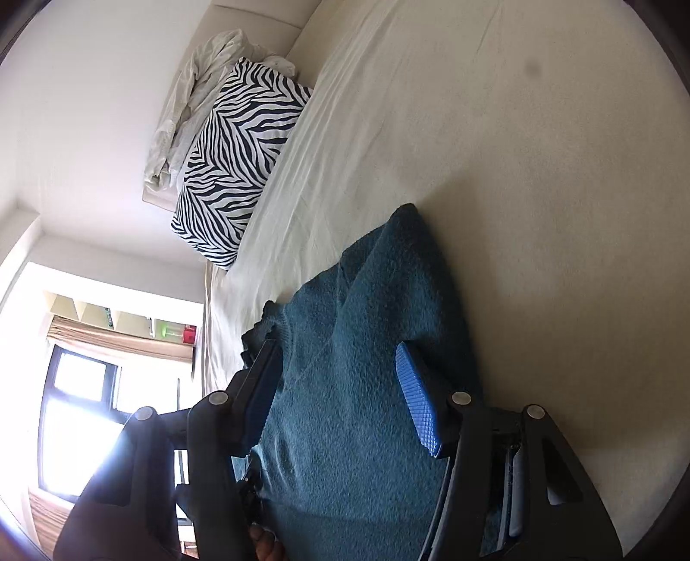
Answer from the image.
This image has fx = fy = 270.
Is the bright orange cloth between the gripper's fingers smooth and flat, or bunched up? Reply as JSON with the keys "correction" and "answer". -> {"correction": "The cloth is dark teal, not bright orange.", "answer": "It is bunched up."}
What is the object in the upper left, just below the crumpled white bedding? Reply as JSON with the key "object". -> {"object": "a pillow with a black and white zebra pattern"}
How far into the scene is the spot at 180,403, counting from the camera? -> 2223 millimeters
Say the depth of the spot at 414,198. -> 154 millimeters
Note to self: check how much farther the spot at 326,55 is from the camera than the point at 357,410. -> 283 millimeters
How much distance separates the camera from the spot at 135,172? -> 1474 millimeters
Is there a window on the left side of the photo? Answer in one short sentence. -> Yes, there is a bright window on the left side.
